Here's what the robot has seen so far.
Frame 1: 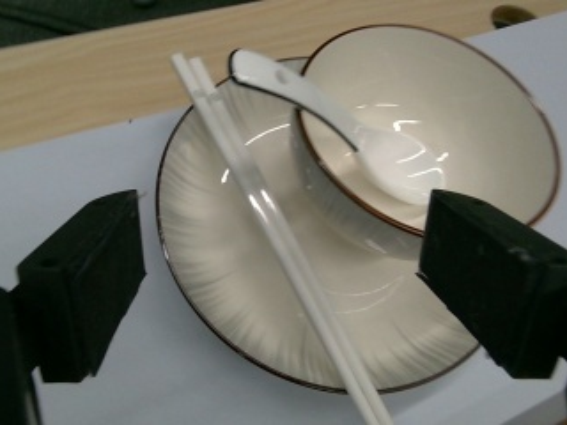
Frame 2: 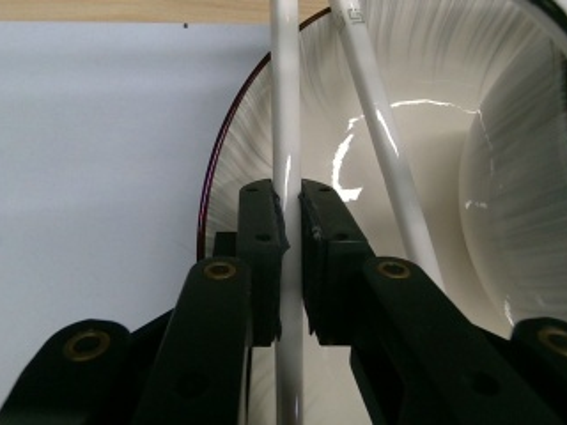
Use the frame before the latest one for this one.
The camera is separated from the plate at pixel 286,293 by 7.5 inches.
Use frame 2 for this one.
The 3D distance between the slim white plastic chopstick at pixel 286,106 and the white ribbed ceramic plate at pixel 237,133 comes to 0.6 inches.
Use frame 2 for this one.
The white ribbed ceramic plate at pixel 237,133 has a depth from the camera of 4.1 inches.
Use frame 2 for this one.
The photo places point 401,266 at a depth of 3.0 inches.
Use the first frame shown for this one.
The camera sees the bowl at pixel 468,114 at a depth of 7.6 inches.
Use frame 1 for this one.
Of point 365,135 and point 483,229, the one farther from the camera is point 365,135.
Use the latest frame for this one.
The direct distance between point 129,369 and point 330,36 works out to 4.1 inches.
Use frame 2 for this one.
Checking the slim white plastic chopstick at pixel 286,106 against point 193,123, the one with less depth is the slim white plastic chopstick at pixel 286,106.
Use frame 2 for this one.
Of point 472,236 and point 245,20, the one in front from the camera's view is point 472,236.
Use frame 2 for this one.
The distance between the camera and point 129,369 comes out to 2.3 inches.
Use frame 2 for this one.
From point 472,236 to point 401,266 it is 1.4 inches.
